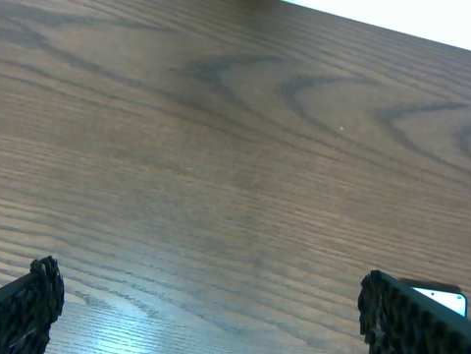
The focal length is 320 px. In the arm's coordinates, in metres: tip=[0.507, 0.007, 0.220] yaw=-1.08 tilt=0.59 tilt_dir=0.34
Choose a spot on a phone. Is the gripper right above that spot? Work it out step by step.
Phone: at (445, 294)
Where the gripper would land: (187, 240)
Gap right in the image ~ 0.265 m
Gap up in the image ~ -0.054 m
Image right, in the arm's axes = (cos(yaw), sin(yaw)) = (cos(-1.08), sin(-1.08)) = (0.471, -0.882)
Image up, in the arm's axes = (-sin(yaw), cos(yaw)) = (0.882, 0.471)
Move = gap right * image right + gap up * image up = 0.265 * (0.471, -0.882) + (-0.054) * (0.882, 0.471) = (0.077, -0.259) m
Target = tip + move = (0.507, 0.007) + (0.077, -0.259) = (0.584, -0.252) m
Length of the move = sqrt(0.077**2 + (-0.259)**2) = 0.270 m
Lined up (within 0.02 m)? 0.270 >= 0.02, so no
